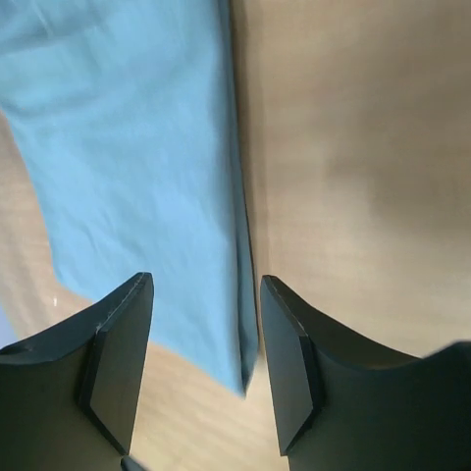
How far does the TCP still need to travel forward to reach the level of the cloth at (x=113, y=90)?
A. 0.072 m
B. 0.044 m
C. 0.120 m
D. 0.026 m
C
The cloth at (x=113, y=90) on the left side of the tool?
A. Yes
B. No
A
